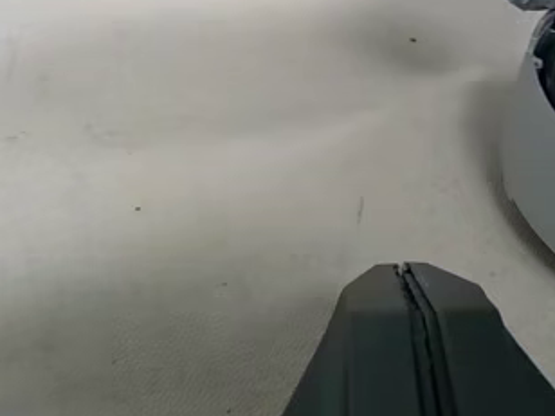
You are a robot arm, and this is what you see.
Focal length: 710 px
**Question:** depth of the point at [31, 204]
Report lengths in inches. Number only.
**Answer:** 5.3

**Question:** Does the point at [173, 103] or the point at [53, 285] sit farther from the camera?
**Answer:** point at [173, 103]

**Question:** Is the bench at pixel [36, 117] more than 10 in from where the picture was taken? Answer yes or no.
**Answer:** no

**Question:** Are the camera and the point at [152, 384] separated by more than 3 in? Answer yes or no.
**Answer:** yes

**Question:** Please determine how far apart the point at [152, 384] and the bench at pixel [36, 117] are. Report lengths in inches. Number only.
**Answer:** 2.7

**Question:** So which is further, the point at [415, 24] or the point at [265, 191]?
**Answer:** point at [415, 24]

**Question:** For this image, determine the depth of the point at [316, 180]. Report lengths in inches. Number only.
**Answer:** 5.5

